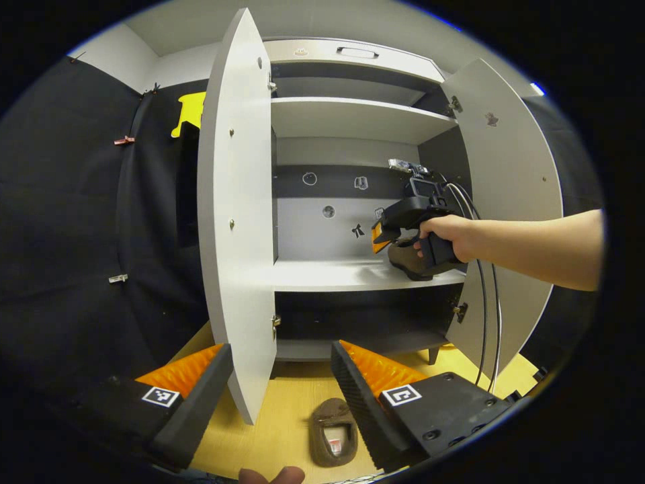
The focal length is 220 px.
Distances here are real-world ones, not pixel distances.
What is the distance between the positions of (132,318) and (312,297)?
2.754 feet

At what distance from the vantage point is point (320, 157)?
0.65m

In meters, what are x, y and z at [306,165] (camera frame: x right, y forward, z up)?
(-0.043, 0.646, 0.276)

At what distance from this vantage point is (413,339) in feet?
1.58

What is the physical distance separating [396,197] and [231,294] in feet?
2.12

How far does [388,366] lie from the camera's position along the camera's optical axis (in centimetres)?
10.2

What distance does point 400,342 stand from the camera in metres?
0.47

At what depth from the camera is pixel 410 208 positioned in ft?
1.07

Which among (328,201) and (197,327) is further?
(197,327)

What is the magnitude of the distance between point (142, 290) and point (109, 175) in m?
0.62

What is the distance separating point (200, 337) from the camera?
26.09 inches

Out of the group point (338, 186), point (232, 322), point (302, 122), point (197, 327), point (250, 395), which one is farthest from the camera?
point (197, 327)

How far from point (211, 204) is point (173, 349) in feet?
3.59

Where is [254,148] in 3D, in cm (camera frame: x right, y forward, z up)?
(-8.7, 25.6, 14.6)

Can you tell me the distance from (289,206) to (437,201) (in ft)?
1.48

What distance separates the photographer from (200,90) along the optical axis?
73.6 cm

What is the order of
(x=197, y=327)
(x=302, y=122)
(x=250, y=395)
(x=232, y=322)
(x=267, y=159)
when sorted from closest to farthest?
(x=232, y=322), (x=250, y=395), (x=267, y=159), (x=302, y=122), (x=197, y=327)

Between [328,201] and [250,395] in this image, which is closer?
[250,395]

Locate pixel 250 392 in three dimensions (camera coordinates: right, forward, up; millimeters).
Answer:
(-87, 216, -240)

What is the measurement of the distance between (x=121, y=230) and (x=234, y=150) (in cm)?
88.9

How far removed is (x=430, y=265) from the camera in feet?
1.06

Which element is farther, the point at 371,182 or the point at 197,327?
the point at 197,327

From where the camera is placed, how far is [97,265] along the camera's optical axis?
18.90 inches
